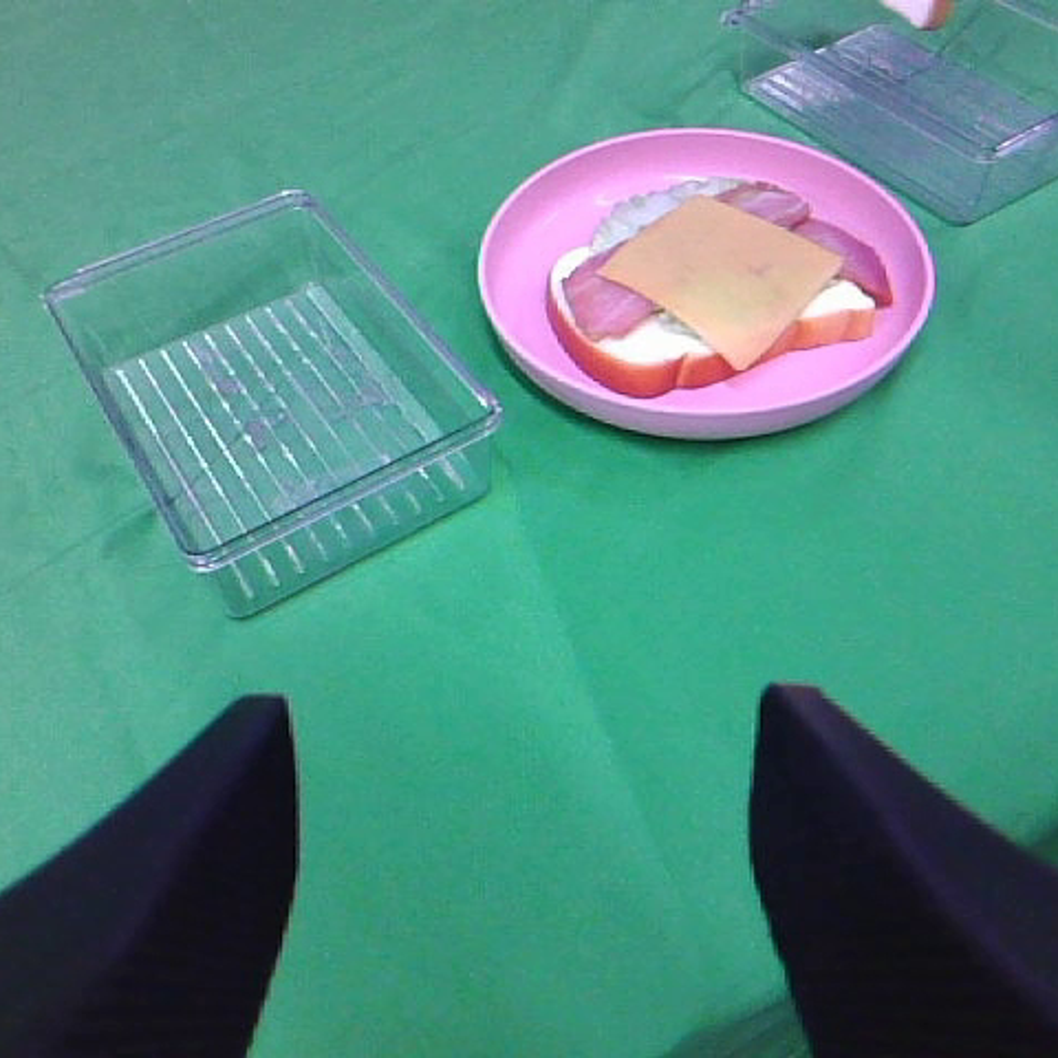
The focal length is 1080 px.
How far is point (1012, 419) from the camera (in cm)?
48.0
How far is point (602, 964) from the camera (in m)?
0.341
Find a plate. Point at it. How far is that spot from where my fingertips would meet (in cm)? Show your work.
Where the fingertips would meet: at (517, 767), depth ~ 12.1 cm
Plate: at (554, 214), depth ~ 56.5 cm
Ahead = object depth - fingertip depth = 56.5 - 12.1 = 44.4 cm
Right of the fingertips ~ 1.9 cm
Down from the fingertips ~ -17.0 cm
Total distance = sqrt(ahead**2 + right**2 + down**2) = sqrt(44.4**2 + 1.9**2 + (-17.0)**2) = 47.6 cm
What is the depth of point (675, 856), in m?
0.362
